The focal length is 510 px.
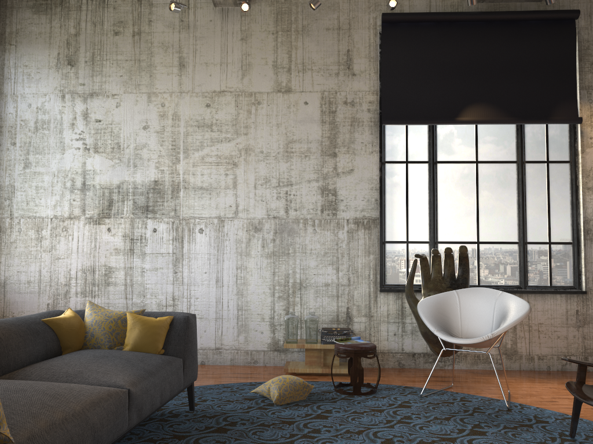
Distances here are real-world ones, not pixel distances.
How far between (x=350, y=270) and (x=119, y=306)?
2974mm

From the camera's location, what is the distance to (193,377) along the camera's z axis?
4137 millimetres

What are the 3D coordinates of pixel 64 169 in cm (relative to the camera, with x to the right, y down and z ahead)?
(-304, -91, 672)

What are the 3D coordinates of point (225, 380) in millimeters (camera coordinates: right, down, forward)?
(-767, 1534, 5553)

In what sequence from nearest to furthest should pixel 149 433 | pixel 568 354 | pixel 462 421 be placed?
pixel 149 433
pixel 462 421
pixel 568 354

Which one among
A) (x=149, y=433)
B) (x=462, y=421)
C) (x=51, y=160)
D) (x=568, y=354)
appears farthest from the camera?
(x=51, y=160)

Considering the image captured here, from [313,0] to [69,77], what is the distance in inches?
135

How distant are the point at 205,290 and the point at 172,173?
158cm

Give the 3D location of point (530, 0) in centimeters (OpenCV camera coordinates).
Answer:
(298, -304, 655)

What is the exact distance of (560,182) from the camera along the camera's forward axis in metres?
6.52

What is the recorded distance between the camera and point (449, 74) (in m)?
6.55

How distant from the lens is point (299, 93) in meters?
6.64

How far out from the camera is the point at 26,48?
686cm

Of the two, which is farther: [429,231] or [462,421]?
[429,231]

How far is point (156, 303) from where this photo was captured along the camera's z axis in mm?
6545

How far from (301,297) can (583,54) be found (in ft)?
15.5

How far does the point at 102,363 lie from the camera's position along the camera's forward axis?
10.7 ft

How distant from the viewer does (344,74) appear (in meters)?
6.64

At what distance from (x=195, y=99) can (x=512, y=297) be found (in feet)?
14.8

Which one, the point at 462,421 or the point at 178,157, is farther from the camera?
the point at 178,157

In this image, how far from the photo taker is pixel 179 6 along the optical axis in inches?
225

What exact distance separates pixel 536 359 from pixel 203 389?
404 cm
